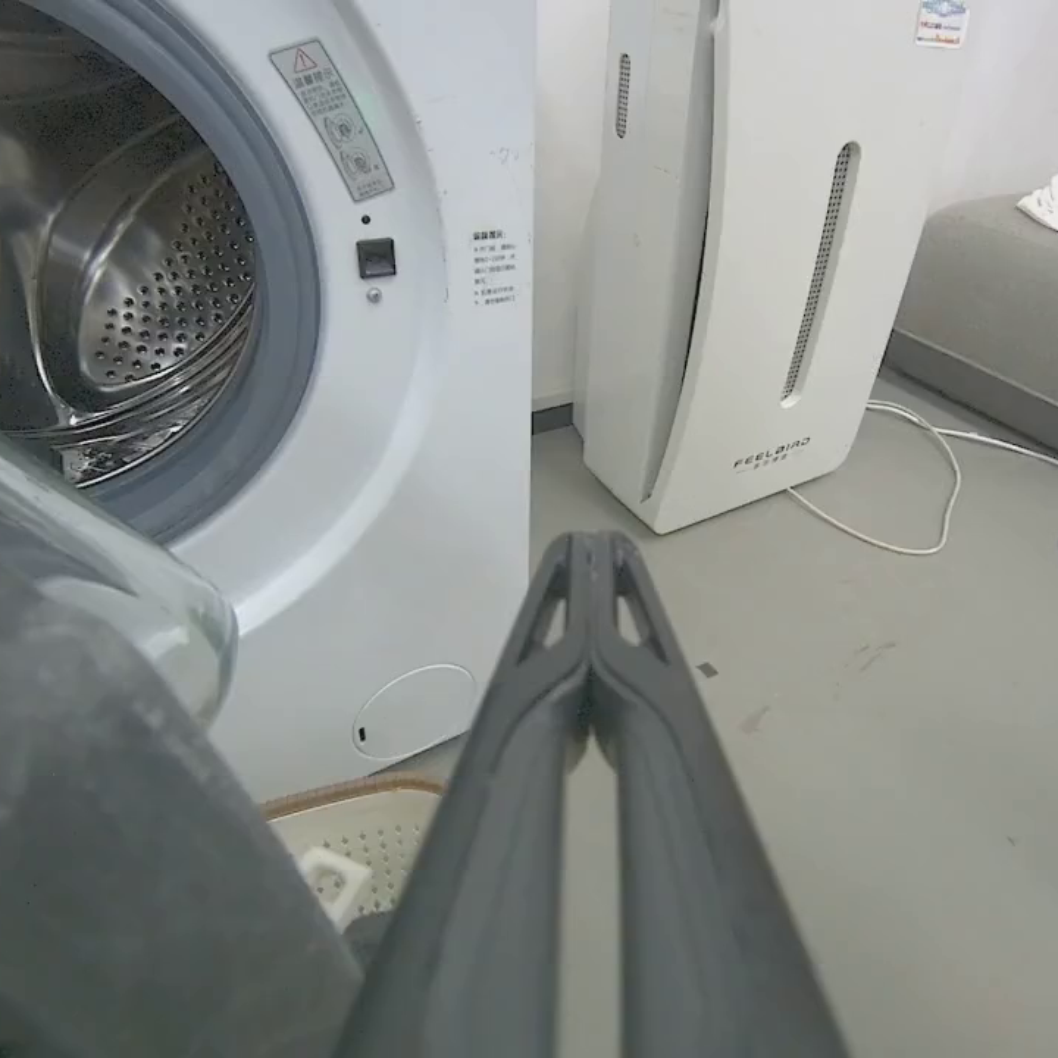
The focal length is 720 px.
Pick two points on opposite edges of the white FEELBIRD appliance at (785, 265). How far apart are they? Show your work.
Actual size: about 40.4 cm
Edge pixels: (590, 245), (905, 278)
Size in the image = sqrt((905 - 590)^2 + (278 - 245)^2) = 317 px
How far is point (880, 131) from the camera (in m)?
0.77
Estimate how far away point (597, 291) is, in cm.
93.0
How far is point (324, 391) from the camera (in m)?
0.45
